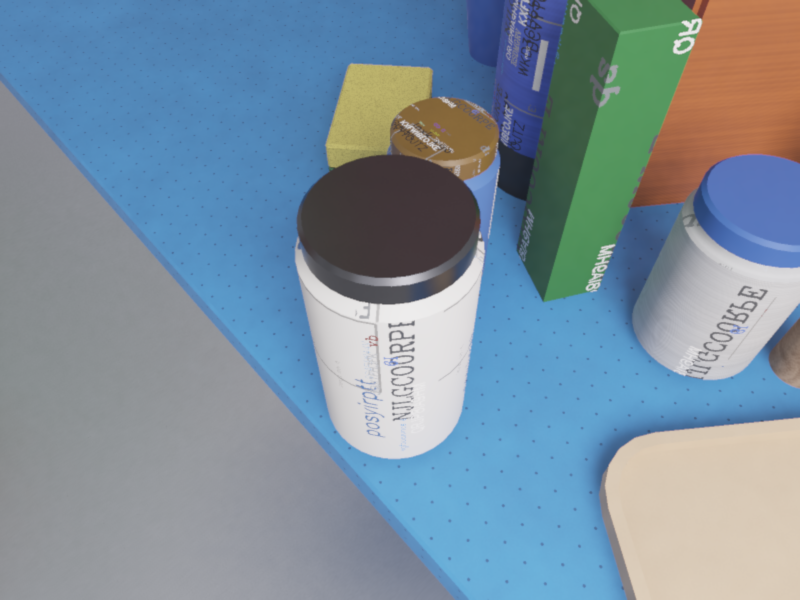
What's the distance to the sponge at (372, 108) from the camera position (cm)? Use a full sentence. In this image, the depth of the sponge at (372, 108) is roughly 48.2 cm.
How far is it from the jar at (725, 269) over to the box at (599, 134) (cm)? Use a full sentence. The 3D distance between the jar at (725, 269) and the box at (599, 134) comes to 8.7 cm.
distance from camera to the box at (599, 134) (cm)? Use a full sentence. The estimated depth of the box at (599, 134) from the camera is 29.5 cm.
how far away is pixel (776, 150) from the camera in this shot
In cm, please. Use a full sentence. Pixel (776, 150) has a depth from the camera of 42.4 cm.
